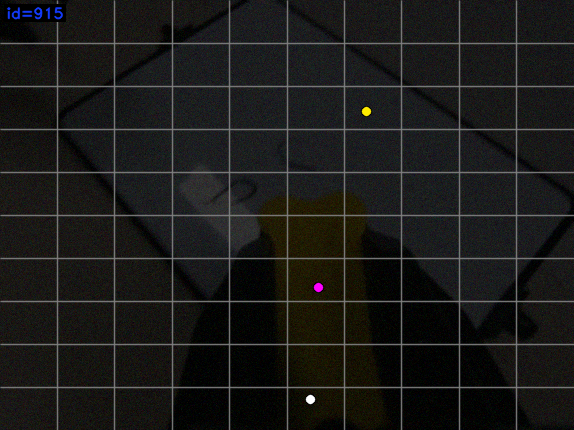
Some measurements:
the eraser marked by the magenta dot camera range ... 92 mm
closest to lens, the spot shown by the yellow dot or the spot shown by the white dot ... the spot shown by the white dot
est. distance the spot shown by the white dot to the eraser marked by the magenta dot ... 26 mm
